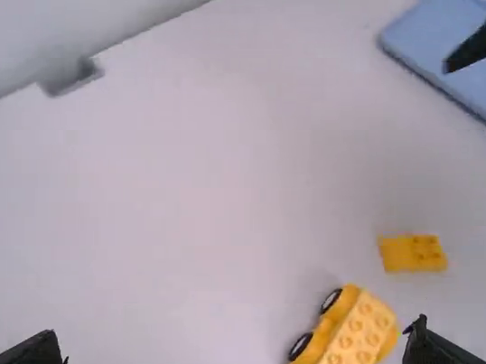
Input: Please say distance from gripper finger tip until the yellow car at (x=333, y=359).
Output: Something like 0.181 m.
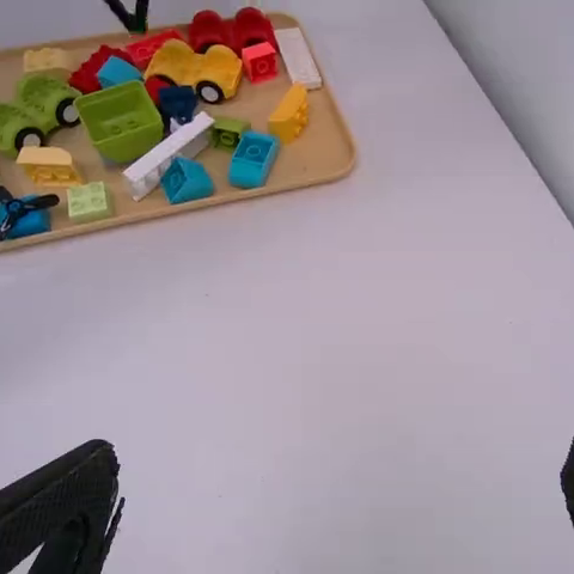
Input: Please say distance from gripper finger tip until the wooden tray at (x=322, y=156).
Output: Something like 0.415 m.
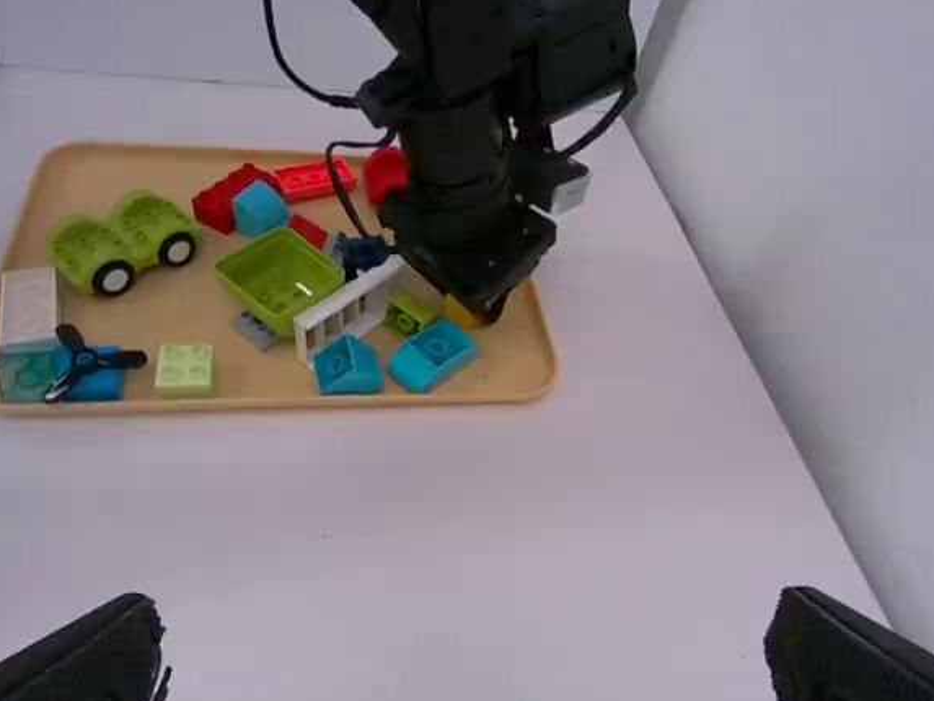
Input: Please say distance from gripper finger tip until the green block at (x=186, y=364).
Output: Something like 0.353 m.
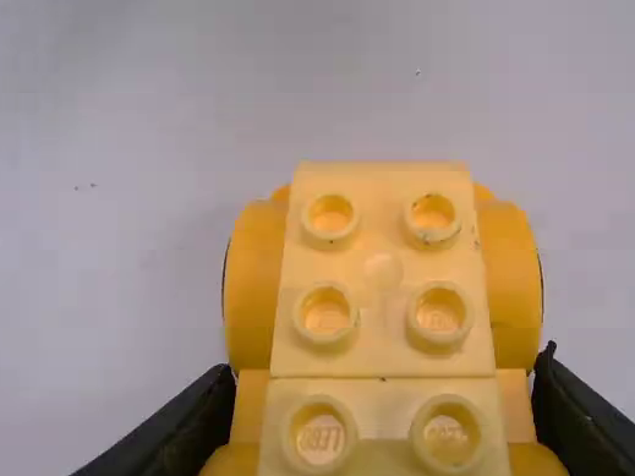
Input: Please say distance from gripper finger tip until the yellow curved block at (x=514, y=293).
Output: Something like 0.033 m.
